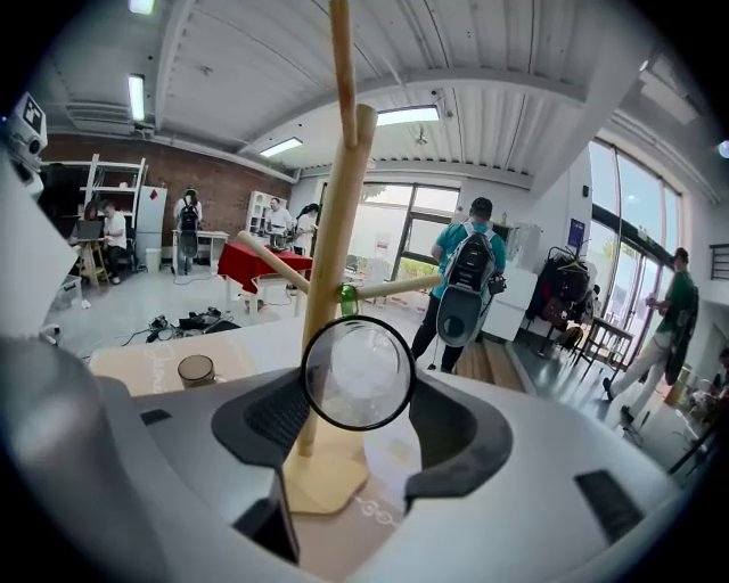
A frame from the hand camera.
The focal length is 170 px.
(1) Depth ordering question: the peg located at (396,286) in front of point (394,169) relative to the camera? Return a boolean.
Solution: True
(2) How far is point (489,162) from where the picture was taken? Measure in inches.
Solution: Roughly 81.6 in from the viewpoint.
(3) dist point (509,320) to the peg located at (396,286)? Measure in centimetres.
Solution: Somewhere around 290.3 cm.
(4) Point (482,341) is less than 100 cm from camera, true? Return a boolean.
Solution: False
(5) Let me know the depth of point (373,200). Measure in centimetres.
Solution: 372.8 cm or so.
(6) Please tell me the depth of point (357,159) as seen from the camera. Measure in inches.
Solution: 3.4 in, roughly.
